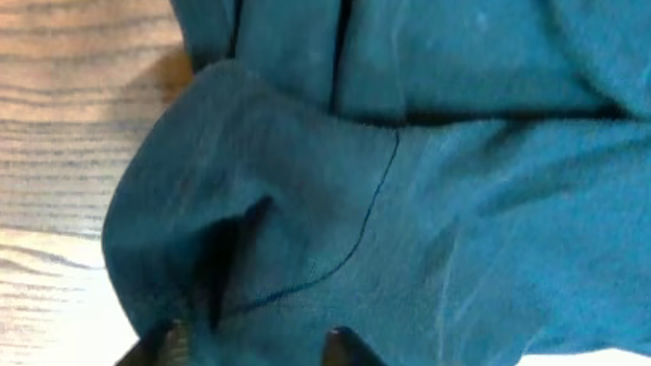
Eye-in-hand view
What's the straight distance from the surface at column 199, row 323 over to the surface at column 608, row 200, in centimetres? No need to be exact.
They're about 15 cm apart.
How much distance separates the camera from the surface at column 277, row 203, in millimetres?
Close to 168 mm.
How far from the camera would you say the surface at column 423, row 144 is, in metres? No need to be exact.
Estimated at 0.18 m.
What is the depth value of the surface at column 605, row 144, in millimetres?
That's 193 mm.
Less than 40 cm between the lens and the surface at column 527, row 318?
yep
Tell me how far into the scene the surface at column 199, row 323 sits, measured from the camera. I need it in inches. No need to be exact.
Close to 7 in.
